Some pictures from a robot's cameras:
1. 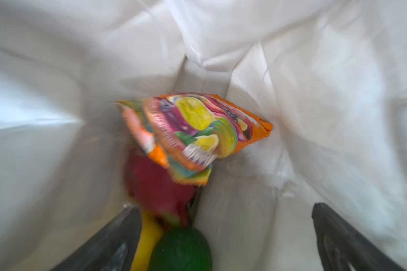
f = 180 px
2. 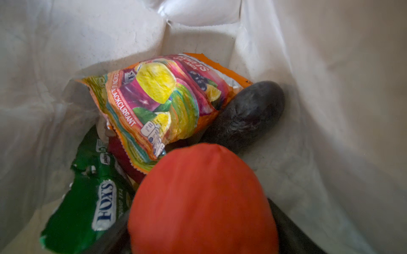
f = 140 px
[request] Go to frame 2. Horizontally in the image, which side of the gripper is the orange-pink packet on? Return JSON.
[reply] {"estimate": "left"}
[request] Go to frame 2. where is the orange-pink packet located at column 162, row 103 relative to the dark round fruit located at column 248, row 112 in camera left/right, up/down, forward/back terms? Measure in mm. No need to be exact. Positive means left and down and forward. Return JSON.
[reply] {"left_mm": 70, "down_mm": -8, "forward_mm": 5}
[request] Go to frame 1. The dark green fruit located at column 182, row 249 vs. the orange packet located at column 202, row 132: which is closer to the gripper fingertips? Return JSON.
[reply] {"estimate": "orange packet"}
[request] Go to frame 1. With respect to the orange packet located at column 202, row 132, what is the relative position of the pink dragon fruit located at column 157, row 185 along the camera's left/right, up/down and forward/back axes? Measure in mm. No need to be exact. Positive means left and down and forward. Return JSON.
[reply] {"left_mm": 49, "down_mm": 55, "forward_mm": 20}
